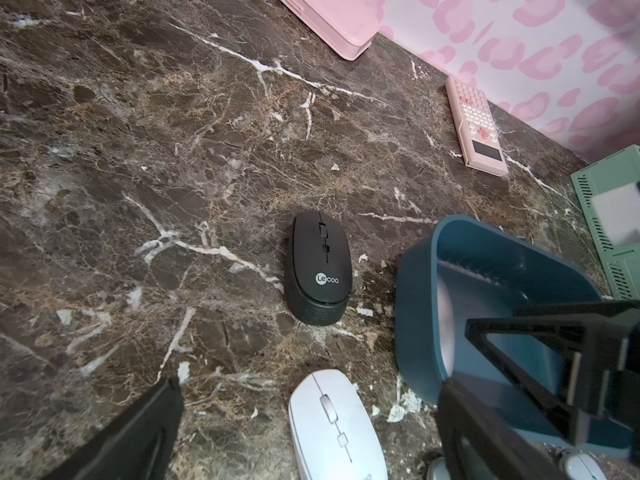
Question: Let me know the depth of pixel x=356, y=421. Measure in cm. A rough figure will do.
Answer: 19 cm

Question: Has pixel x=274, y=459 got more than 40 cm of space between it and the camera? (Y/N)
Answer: N

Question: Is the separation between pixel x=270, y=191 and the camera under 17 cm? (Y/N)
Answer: N

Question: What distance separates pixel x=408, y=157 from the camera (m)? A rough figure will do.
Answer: 0.36 m

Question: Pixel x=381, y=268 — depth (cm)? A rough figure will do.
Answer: 28 cm

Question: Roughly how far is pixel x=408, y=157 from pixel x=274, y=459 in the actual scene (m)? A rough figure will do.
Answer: 0.34 m

